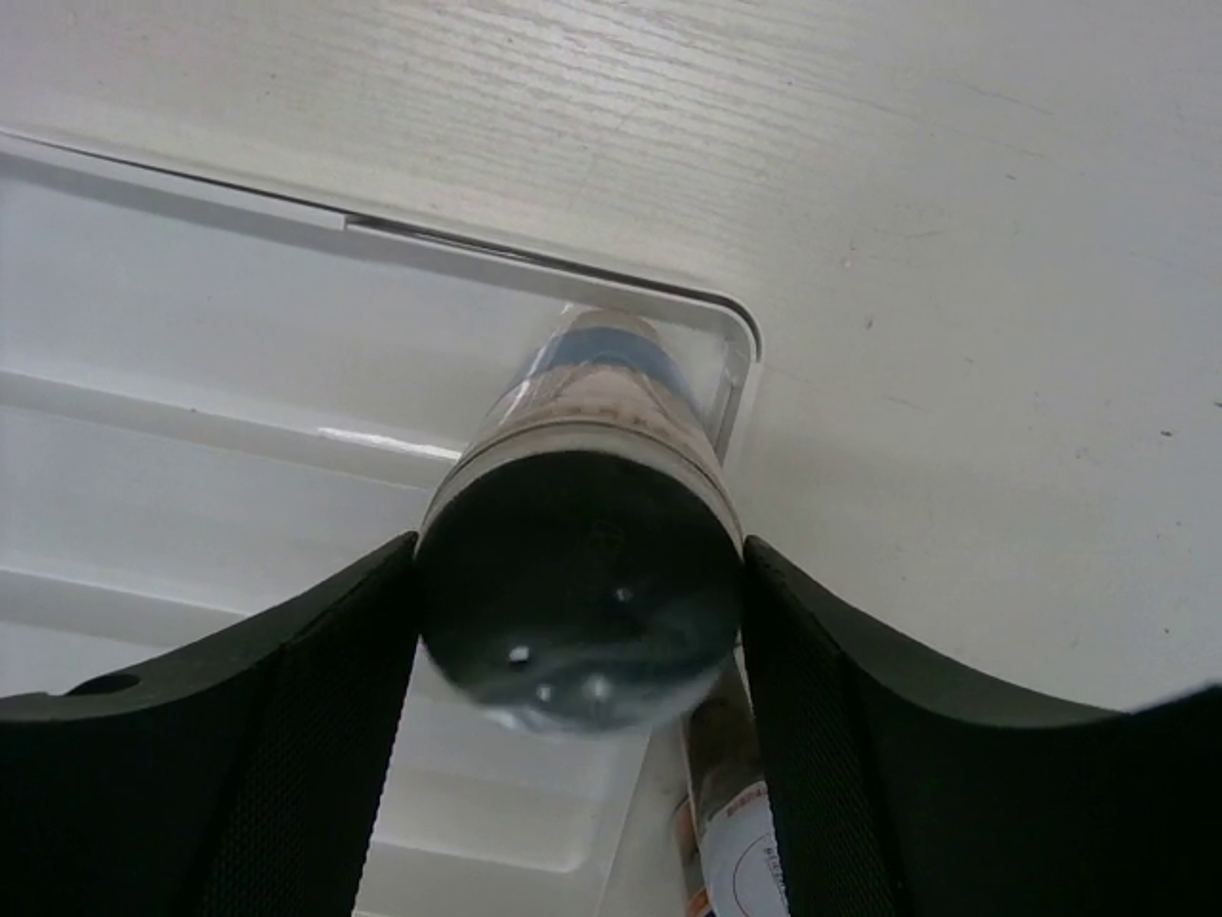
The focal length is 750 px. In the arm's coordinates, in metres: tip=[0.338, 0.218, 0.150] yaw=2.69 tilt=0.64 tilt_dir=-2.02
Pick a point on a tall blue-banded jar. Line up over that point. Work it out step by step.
Tall blue-banded jar: pixel (608, 383)
Where the gripper would land: (579, 553)
Error right in the picture ≈ 0.005 m
Error up in the picture ≈ 0.031 m
Picture right, in the arm's axes = (cos(yaw), sin(yaw)) = (cos(2.69), sin(2.69)) = (-0.900, 0.436)
Picture up, in the arm's axes = (-sin(yaw), cos(yaw)) = (-0.436, -0.900)
Move = error right × picture right + error up × picture up = 0.005 × (-0.900, 0.436) + 0.031 × (-0.436, -0.900) = (-0.018, -0.026) m
Target = tip + move = (0.338, 0.218) + (-0.018, -0.026) = (0.320, 0.192) m
Distance to move = √((-0.018)² + (-0.026)²) = 0.032 m
Lined up before the move (within 0.02 m)? 0.032 ≥ 0.02, so no
